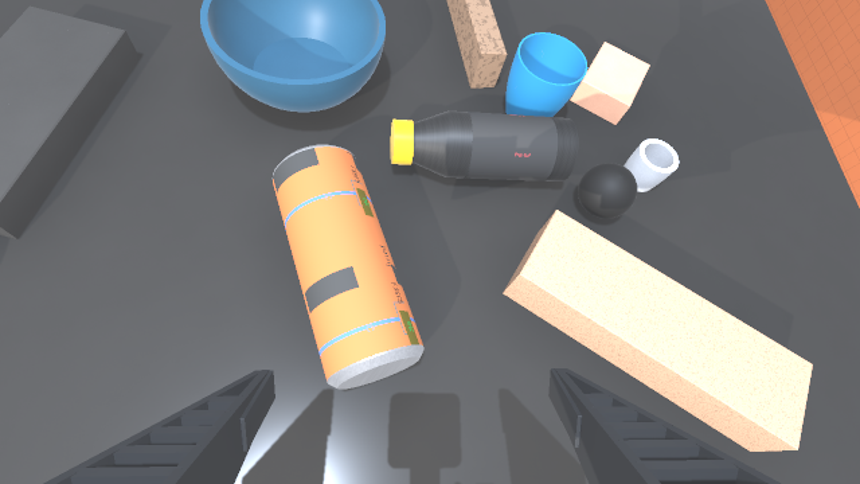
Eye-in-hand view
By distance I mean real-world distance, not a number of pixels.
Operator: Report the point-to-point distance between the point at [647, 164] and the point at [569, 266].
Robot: roughly 0.116 metres
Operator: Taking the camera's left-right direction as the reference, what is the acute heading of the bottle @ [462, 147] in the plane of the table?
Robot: roughly 4°
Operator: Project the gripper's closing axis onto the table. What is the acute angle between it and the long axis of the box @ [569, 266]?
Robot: roughly 33°
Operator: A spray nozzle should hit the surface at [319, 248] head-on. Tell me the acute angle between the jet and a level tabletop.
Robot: roughly 61°
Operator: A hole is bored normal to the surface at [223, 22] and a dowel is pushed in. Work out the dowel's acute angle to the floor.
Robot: roughly 16°
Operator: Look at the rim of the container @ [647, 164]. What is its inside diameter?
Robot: roughly 0.023 metres
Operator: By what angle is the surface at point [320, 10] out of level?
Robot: roughly 62°
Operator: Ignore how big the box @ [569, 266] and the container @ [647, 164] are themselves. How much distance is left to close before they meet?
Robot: roughly 0.080 metres
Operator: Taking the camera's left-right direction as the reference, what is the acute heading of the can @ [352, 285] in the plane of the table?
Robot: roughly 69°
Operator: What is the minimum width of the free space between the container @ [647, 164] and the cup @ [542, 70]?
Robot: roughly 0.063 metres
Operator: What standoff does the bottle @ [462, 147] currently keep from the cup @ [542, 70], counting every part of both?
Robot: roughly 0.007 metres
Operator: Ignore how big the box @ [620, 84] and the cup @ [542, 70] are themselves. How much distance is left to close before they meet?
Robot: roughly 0.022 metres
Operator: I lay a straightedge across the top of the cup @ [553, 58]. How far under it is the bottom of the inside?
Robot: roughly 0.050 metres
